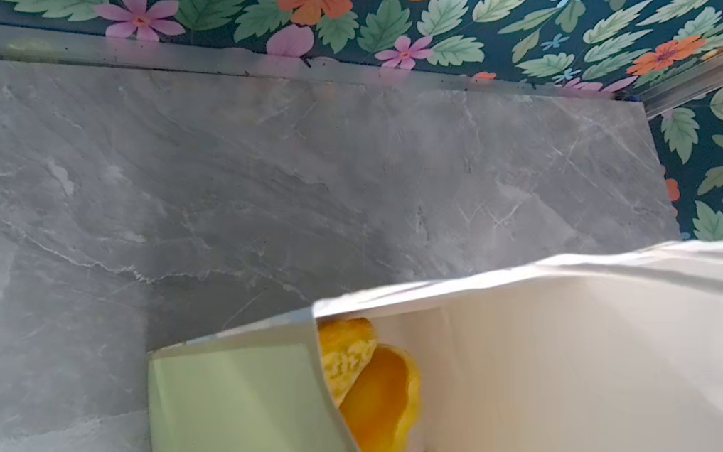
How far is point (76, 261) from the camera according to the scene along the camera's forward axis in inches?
12.04

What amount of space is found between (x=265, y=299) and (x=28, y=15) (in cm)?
25.0

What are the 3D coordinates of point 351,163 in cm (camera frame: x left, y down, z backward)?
(1.0, -5.2, -42.8)

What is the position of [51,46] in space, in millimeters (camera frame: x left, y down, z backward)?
(224, -122, -339)

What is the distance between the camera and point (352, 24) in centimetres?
41.7

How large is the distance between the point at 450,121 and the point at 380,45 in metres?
0.106

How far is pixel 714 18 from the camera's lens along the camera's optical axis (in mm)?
555

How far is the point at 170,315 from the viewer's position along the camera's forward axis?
12.87 inches

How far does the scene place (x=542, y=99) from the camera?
590 mm

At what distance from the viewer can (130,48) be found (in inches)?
14.42

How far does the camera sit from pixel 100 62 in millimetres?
353

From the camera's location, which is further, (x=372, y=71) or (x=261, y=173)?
(x=372, y=71)

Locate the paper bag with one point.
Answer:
[620, 379]

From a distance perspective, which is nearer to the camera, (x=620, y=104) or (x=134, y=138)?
(x=134, y=138)

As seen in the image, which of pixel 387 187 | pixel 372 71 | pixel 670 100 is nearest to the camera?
pixel 387 187

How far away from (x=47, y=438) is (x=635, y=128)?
0.747 m

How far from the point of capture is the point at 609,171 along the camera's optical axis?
631 mm

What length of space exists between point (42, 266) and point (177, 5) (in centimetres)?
19.5
